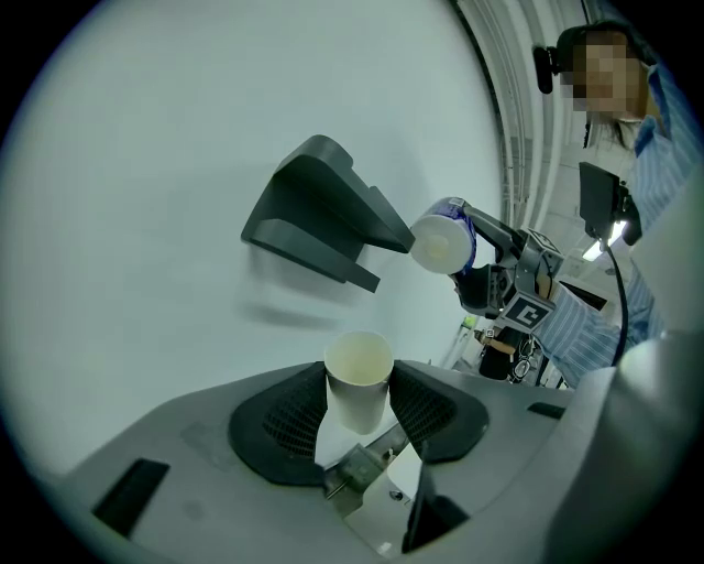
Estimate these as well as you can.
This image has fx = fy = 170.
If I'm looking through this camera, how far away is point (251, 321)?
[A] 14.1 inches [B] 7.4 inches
[B]
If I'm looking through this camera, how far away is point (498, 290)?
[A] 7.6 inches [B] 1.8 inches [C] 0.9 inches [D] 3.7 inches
[A]
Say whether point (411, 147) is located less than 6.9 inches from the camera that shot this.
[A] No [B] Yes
[A]
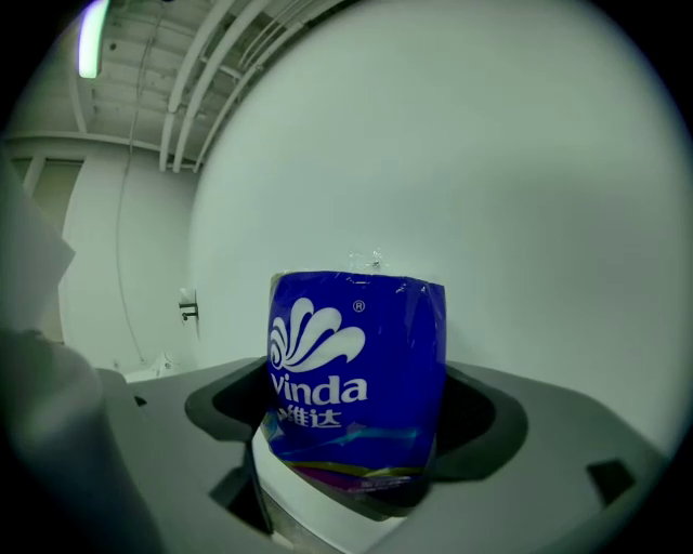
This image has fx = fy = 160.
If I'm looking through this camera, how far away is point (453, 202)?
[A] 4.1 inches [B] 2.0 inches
[A]
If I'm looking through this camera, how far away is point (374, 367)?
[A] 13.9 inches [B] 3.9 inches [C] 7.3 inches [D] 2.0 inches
[D]
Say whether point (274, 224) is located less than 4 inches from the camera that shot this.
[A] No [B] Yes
[A]
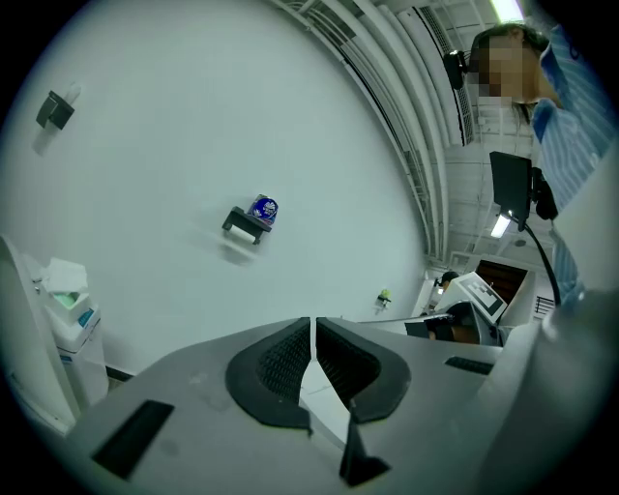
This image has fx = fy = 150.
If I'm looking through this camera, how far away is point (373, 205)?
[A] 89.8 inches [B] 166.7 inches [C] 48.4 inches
[C]
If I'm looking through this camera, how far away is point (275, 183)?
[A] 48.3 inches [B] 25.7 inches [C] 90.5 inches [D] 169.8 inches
[B]
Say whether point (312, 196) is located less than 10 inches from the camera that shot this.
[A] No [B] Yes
[A]
